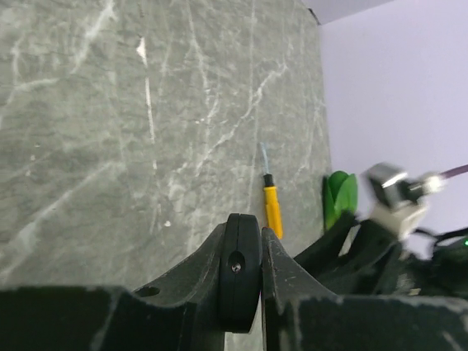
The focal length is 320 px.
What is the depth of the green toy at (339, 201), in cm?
73.4
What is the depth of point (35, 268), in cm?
20.1
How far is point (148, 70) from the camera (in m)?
0.300
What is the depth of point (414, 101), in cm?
75.8
